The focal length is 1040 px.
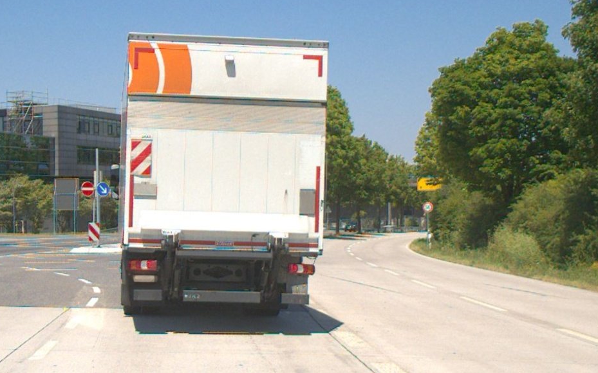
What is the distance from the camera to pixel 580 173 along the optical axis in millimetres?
44609

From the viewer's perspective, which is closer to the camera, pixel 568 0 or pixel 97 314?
pixel 97 314

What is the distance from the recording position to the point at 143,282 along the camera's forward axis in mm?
12687

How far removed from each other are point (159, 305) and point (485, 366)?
17.5ft

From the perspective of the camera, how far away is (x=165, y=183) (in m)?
12.9

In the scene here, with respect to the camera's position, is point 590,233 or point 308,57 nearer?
point 308,57

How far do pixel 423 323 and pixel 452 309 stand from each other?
255cm

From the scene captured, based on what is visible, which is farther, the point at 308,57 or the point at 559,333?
the point at 559,333

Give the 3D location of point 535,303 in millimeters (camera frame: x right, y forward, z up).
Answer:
(4475, 20370, -2137)

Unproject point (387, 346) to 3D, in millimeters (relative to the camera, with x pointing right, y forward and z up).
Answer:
(1038, 12435, -1807)

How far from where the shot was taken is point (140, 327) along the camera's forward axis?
44.9 ft

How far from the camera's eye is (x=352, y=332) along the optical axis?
13822 millimetres

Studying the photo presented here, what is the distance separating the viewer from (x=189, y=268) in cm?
1373

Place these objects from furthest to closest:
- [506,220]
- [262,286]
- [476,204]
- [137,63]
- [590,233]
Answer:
[476,204], [506,220], [590,233], [262,286], [137,63]

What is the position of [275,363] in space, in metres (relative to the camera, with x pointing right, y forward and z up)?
(-0.25, 10.72, -1.74)

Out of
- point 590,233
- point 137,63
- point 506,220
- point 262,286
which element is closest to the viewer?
point 137,63

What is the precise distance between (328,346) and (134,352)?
2369 millimetres

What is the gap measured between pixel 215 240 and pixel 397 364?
293 centimetres

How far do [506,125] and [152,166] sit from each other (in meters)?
42.9

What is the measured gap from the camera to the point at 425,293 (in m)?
22.0

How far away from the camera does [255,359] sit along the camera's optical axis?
433 inches

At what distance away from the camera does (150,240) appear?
12.6 m

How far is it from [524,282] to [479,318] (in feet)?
38.2
